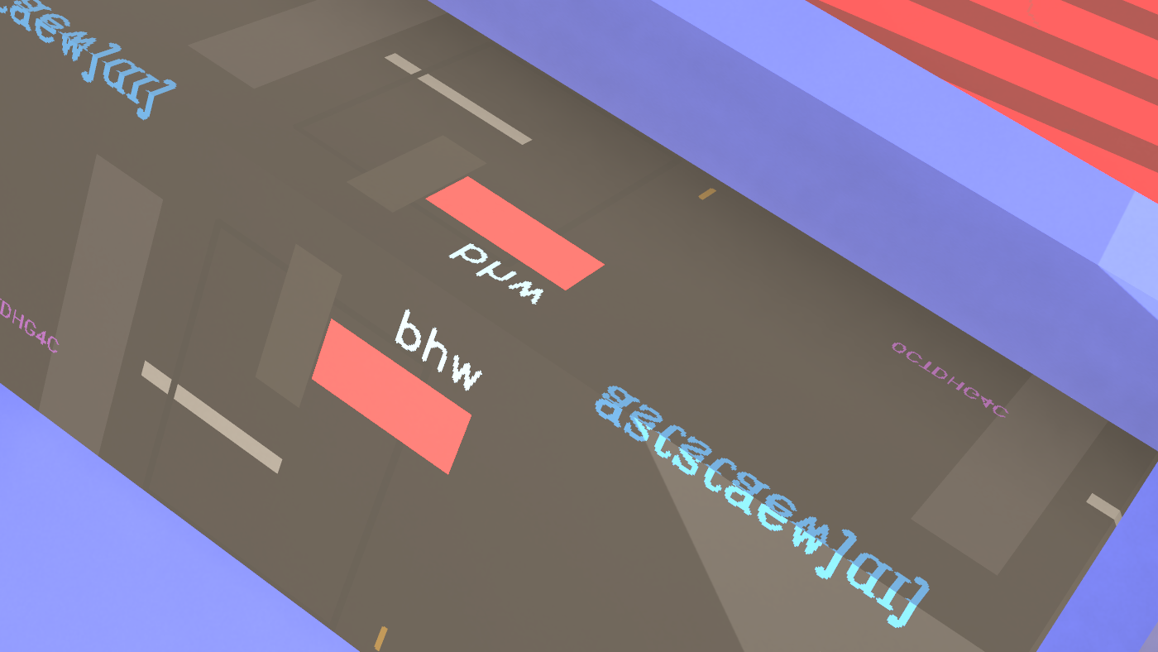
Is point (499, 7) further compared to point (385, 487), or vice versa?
point (499, 7)

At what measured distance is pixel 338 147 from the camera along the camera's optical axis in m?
0.297

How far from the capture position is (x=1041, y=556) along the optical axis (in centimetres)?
27.2

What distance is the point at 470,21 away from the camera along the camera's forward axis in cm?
39.2

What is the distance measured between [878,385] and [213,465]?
0.358 ft

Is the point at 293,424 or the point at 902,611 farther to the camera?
the point at 293,424

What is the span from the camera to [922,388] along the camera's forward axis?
298 mm

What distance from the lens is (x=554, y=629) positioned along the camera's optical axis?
288 millimetres

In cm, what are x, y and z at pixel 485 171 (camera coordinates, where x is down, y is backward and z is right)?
(-2.5, -30.6, -1.5)

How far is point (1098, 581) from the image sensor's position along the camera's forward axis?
0.350m

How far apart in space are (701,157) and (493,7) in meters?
0.050

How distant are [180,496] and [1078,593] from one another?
16.3 centimetres

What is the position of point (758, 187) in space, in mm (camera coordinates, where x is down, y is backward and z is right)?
(-27, -367, 35)

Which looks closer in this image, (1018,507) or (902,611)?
(902,611)

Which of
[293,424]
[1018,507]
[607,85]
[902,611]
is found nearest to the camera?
[902,611]

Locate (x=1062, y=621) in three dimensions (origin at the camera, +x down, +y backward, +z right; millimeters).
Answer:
(54, -349, 89)

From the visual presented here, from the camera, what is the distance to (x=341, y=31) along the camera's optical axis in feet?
1.073

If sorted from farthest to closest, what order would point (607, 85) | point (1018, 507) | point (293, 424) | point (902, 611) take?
1. point (607, 85)
2. point (293, 424)
3. point (1018, 507)
4. point (902, 611)

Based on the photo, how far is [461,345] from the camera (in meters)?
0.277

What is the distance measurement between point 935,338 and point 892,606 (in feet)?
0.224

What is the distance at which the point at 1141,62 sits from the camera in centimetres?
38.3

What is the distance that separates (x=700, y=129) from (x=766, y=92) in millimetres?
40

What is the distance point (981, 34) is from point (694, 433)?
0.516 feet
